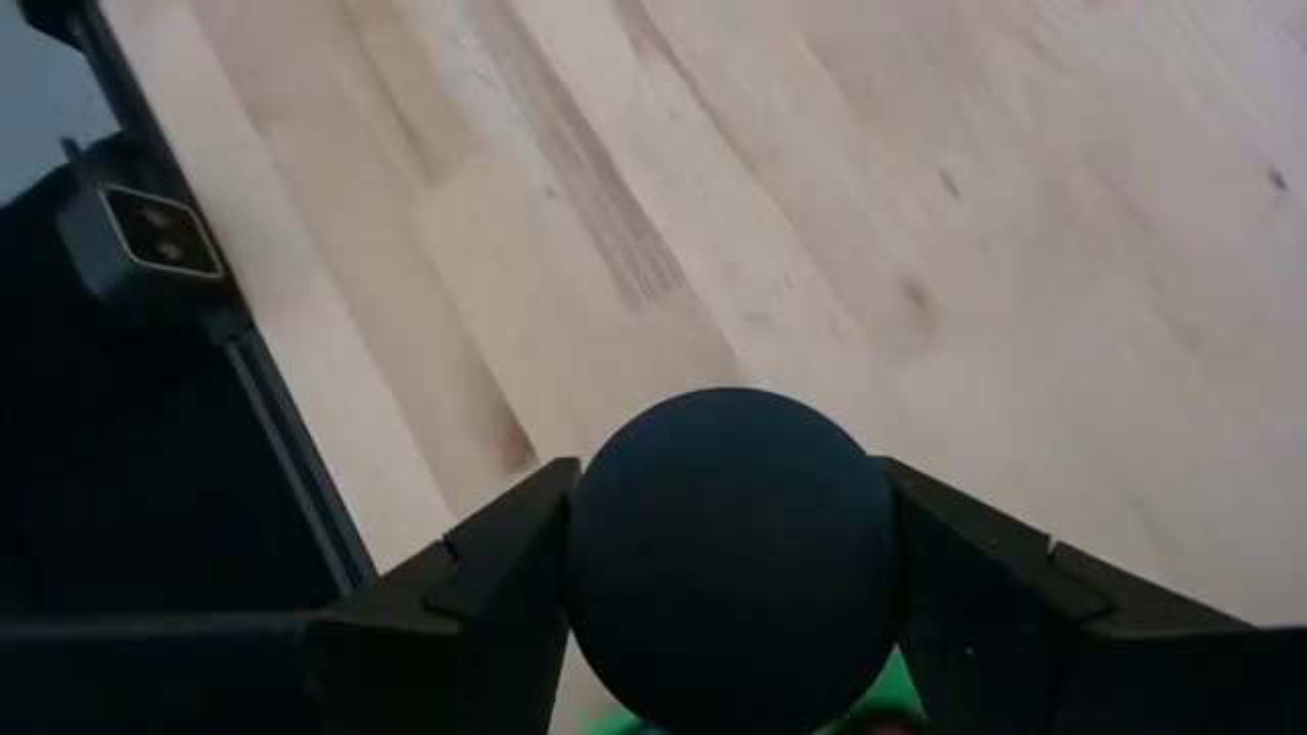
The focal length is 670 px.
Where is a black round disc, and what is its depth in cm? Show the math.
Position in the image: (732, 544)
Edges: (566, 561), (897, 561)
Apparent size = 897 − 566 = 331 px
Actual size ≈ 4.2 cm
Depth = focal length × actual size ÷ apparent size = 670 × 4.2 ÷ 331 = 8.5 cm
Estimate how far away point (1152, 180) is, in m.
0.252
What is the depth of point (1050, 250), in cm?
25.8
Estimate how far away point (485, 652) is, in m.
0.063
